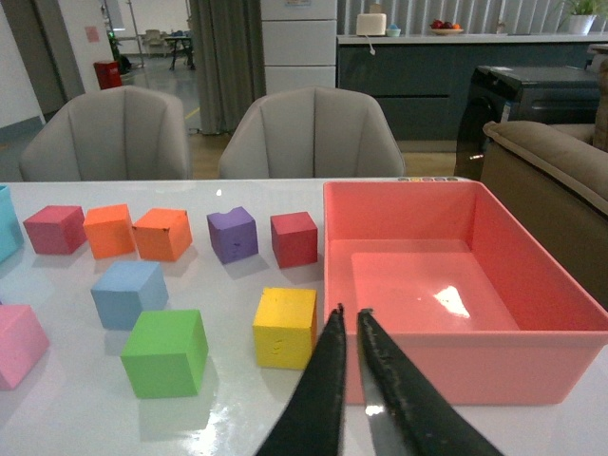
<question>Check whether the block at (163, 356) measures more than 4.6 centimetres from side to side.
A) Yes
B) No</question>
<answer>A) Yes</answer>
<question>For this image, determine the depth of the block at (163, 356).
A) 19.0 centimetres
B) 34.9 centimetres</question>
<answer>B) 34.9 centimetres</answer>
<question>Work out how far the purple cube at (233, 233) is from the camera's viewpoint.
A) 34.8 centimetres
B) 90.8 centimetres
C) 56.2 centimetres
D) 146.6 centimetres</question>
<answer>C) 56.2 centimetres</answer>
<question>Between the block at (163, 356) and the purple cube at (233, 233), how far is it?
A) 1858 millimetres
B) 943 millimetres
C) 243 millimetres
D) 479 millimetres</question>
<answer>C) 243 millimetres</answer>
